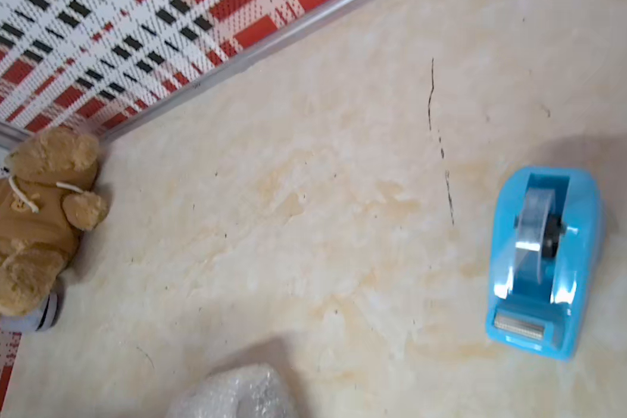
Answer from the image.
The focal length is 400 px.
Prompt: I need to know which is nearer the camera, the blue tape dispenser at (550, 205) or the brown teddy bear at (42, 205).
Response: The blue tape dispenser

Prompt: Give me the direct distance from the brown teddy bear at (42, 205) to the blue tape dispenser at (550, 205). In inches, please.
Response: 27.3 in

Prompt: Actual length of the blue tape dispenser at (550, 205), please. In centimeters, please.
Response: 9.5 cm

